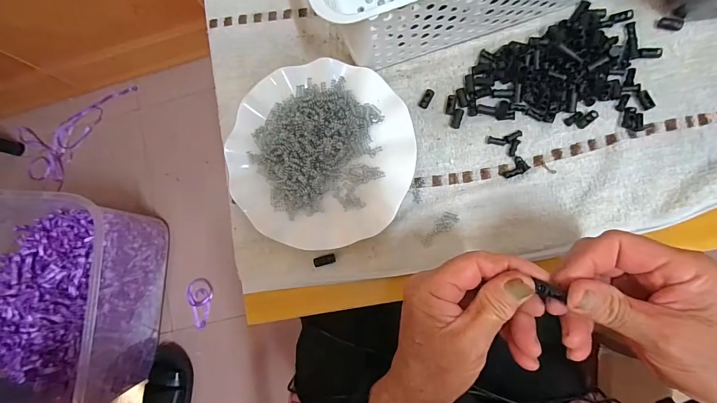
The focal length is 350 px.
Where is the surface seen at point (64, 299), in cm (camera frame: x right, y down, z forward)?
(-61.3, 20.4, 73.8)

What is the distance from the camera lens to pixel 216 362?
870 mm

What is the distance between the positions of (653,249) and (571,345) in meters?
0.075

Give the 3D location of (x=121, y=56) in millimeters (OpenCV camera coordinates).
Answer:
(-624, -380, 932)

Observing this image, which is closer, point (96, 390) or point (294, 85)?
point (294, 85)

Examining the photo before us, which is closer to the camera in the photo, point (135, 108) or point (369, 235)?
point (369, 235)

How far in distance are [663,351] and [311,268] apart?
0.267m

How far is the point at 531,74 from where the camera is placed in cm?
33.4

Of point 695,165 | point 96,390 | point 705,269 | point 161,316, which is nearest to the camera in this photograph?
point 705,269

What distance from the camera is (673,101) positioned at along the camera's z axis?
0.325 m

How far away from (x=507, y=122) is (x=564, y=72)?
0.215 feet

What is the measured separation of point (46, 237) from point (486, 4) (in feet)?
3.118

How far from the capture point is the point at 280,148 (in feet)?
1.161

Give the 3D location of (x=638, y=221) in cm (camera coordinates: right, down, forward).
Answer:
(25.1, 1.8, 31.9)

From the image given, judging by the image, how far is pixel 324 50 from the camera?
0.379m

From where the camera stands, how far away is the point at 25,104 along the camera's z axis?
91.8 centimetres

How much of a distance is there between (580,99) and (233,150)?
338 mm

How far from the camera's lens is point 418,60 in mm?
353

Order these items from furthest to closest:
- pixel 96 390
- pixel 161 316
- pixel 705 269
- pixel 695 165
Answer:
pixel 161 316, pixel 96 390, pixel 695 165, pixel 705 269

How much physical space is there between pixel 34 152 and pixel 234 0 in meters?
0.921

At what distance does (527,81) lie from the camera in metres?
0.335

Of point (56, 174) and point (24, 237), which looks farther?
point (56, 174)

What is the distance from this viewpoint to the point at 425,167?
0.353m
